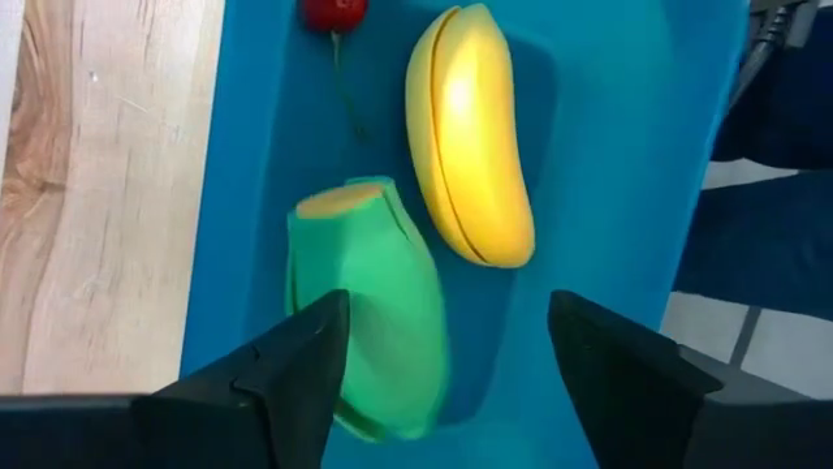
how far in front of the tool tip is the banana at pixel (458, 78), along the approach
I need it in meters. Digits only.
0.040
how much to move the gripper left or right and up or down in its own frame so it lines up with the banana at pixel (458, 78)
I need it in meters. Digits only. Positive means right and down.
0.002, -0.057
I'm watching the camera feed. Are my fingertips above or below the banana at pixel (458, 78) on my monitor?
below
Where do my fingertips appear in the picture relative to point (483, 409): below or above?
above
